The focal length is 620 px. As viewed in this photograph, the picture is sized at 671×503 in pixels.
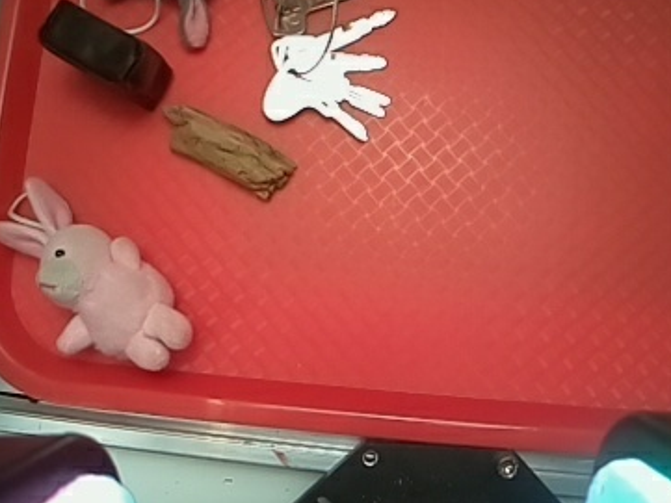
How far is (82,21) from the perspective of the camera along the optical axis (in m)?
0.28

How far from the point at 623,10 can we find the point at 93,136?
0.897ft

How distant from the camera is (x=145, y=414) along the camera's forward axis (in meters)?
0.29

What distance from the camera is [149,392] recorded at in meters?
0.27

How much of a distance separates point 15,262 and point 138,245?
0.06m

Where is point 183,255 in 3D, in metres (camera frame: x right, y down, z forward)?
(-0.073, 0.002, 0.295)

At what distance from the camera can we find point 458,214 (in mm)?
295

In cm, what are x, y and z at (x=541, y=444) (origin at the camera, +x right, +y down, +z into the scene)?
(9.0, 8.5, 26.6)

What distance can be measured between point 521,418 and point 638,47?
0.19 m

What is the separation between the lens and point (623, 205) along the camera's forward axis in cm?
29.4

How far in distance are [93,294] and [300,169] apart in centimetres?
11.1

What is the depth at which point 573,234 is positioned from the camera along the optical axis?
293 millimetres

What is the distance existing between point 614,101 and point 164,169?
22.4 cm

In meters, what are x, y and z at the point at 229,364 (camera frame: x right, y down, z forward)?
(-0.050, 0.054, 0.291)

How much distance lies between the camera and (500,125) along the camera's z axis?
298mm

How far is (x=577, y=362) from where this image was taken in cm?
28.6

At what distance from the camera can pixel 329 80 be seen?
300 millimetres

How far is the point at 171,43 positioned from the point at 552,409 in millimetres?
256
